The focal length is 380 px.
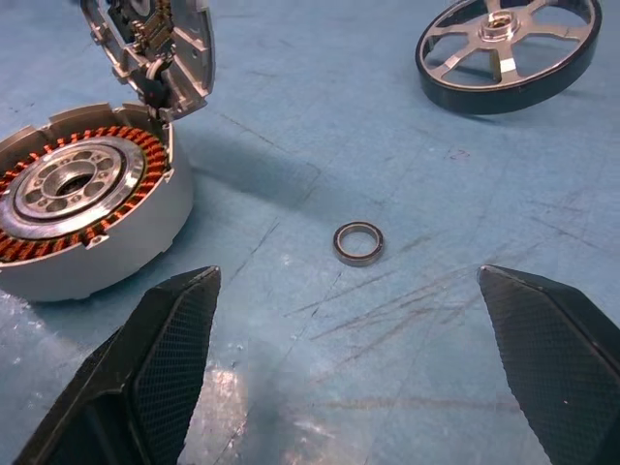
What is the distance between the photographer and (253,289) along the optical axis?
15.0cm

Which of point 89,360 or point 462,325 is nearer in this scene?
point 89,360

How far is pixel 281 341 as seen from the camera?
5.36 inches

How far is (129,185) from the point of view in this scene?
0.157 metres

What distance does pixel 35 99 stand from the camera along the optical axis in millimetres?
269

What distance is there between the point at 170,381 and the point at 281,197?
11.7 cm

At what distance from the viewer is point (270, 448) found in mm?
116

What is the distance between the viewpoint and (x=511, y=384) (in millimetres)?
86

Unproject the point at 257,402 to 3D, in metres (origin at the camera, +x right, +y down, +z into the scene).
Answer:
(-0.016, 0.055, 0.125)

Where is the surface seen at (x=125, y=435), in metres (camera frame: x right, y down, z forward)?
(-0.029, 0.032, 0.060)

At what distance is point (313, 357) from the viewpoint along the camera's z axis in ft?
0.430

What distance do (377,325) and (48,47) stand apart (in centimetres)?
35.6

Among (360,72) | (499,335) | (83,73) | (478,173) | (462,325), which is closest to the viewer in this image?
(499,335)

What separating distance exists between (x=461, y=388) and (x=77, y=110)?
0.205 m

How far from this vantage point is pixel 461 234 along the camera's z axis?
0.505 ft

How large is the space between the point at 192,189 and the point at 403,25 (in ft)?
0.634

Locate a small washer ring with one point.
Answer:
(357, 242)

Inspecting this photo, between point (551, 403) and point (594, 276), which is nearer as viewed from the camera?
point (551, 403)
